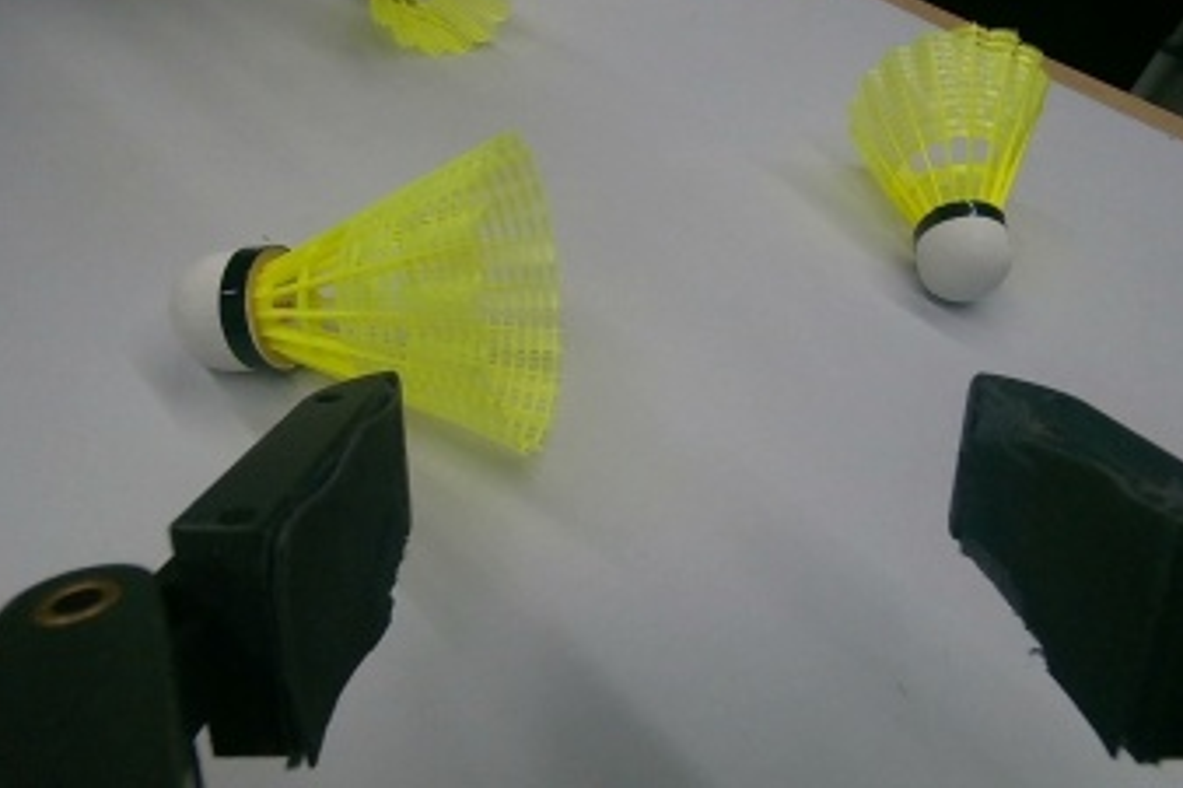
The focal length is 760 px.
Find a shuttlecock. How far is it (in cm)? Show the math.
Pixel: (946, 103)
Endpoints: (917, 253), (964, 27)
Size in pixels = √((964 − 917)² + (253 − 27)²) = 231 px
True size ≈ 7.4 cm
Distance from the camera = focal length × true size / size in pixels = 760 × 7.4 / 231 = 24.3 cm
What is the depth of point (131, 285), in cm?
18.3
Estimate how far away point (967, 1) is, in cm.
154.0
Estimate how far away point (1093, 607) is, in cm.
7.3
